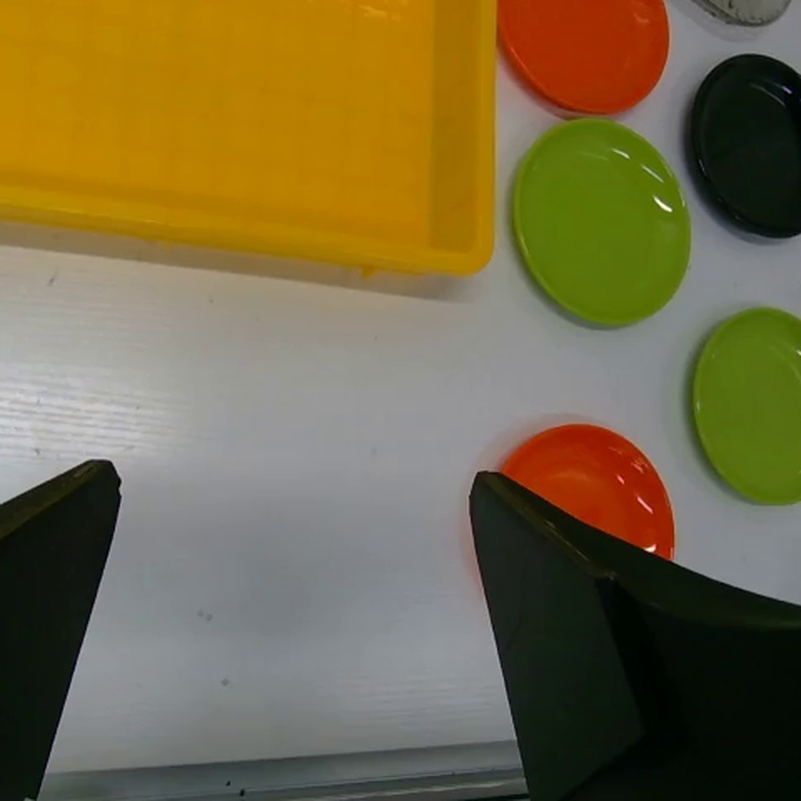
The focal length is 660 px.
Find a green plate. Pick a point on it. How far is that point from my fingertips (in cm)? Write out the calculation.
Where the fingertips would meet: at (290, 480), depth ≈ 14.9 cm
Green plate: at (601, 212), depth ≈ 47.8 cm
Forward = object depth - fingertip depth = 47.8 - 14.9 = 32.9 cm
Right of the fingertips ≈ 21.5 cm
Down from the fingertips ≈ -15.9 cm
Straight-line distance = √(forward² + right² + down²) = √(32.9² + 21.5² + (-15.9)²) = 42.4 cm
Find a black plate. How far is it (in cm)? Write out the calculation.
Location: (763, 146)
Opposite edges: (764, 57), (764, 234)
Span in the image = 234 - 57 = 177 px
Real span ≈ 14.7 cm
Distance from the camera = focal length × real span / span in the image = 660 × 14.7 / 177 = 54.8 cm
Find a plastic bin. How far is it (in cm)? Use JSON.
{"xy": [311, 129], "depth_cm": 42.1}
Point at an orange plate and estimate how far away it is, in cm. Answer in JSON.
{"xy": [586, 468], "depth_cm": 45.4}
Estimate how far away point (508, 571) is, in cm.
12.0
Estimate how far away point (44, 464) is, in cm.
36.1
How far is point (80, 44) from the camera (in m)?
0.385
